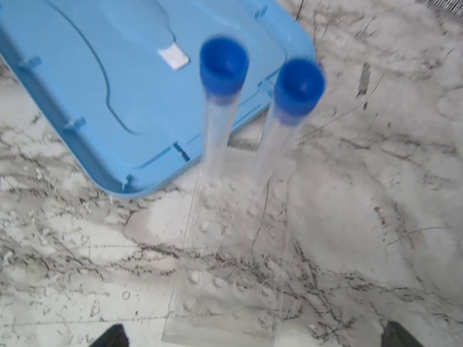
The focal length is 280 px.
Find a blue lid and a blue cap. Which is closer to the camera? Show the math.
Blue lid: pixel (98, 20), depth ≈ 27.5 cm
Blue cap: pixel (299, 89), depth ≈ 8.8 cm
Compare the depths: 8.8 < 27.5
Closer to the camera: blue cap
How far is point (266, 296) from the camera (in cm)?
22.1
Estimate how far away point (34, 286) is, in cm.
20.4
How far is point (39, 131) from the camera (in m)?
0.240
